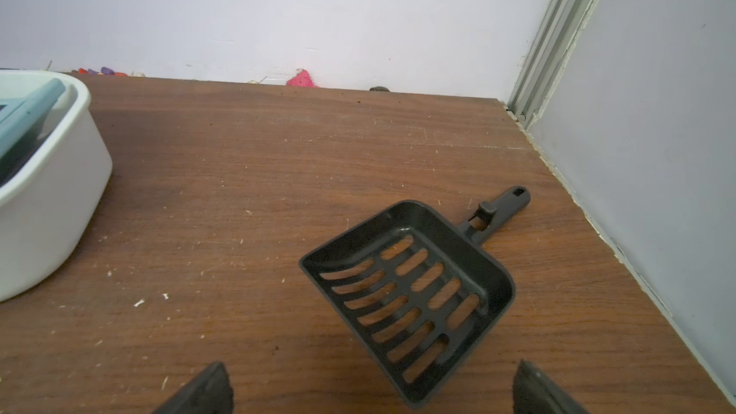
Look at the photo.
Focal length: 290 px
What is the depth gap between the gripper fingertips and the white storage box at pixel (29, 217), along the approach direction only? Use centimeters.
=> Depth-wise, along the approach, the white storage box at pixel (29, 217) lies in front of the fingers by 7.7 centimeters.
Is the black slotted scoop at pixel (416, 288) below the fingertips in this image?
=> No.
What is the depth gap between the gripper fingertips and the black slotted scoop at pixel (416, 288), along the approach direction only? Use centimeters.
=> Depth-wise, along the approach, the black slotted scoop at pixel (416, 288) lies in front of the fingers by 10.1 centimeters.
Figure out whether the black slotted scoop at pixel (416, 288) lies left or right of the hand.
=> From the hand's current position, the black slotted scoop at pixel (416, 288) is to the right.
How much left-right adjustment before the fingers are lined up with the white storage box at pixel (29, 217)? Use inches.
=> The lateral shift required before the jaws line up with the white storage box at pixel (29, 217) is 7.3 inches to the left.
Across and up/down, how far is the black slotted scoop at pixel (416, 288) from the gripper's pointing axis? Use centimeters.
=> To line the gripper up with the black slotted scoop at pixel (416, 288) in its own frame, it should move 3.3 centimeters to the right and 4.8 centimeters down.
